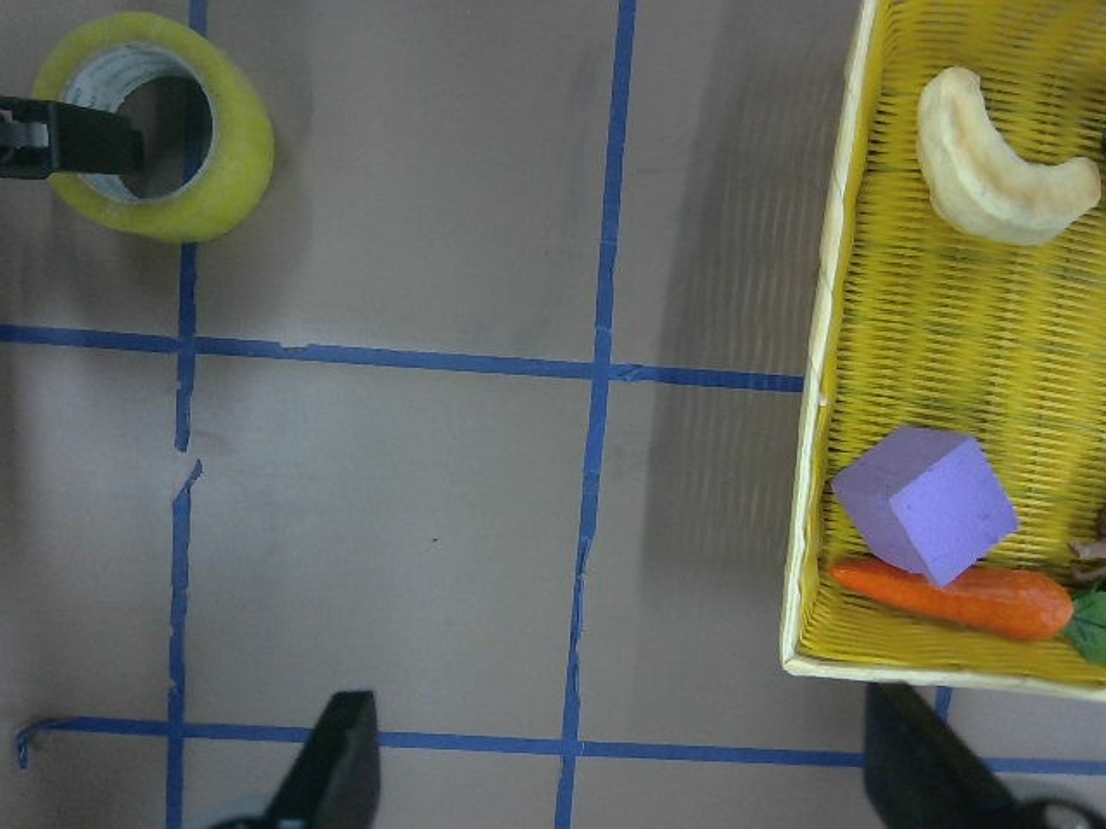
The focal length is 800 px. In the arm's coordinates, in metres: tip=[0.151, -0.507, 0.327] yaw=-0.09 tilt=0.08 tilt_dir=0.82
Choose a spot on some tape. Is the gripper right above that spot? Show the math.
Tape: at (116, 52)
Spot straight below the gripper: (554, 491)
Error right in the picture ≈ -0.223 m
Error up in the picture ≈ 0.240 m
Picture right, in the arm's axes = (cos(yaw), sin(yaw)) = (cos(-0.09), sin(-0.09)) = (0.996, -0.090)
Picture up, in the arm's axes = (-sin(yaw), cos(yaw)) = (0.090, 0.996)
Move = error right × picture right + error up × picture up = -0.223 × (0.996, -0.090) + 0.240 × (0.090, 0.996) = (-0.201, 0.259) m
Target = tip + move = (0.151, -0.507) + (-0.201, 0.259) = (-0.050, -0.248) m
Distance to move = √((-0.201)² + 0.259²) = 0.328 m
Lined up (within 0.02 m)? 0.328 ≥ 0.02, so no
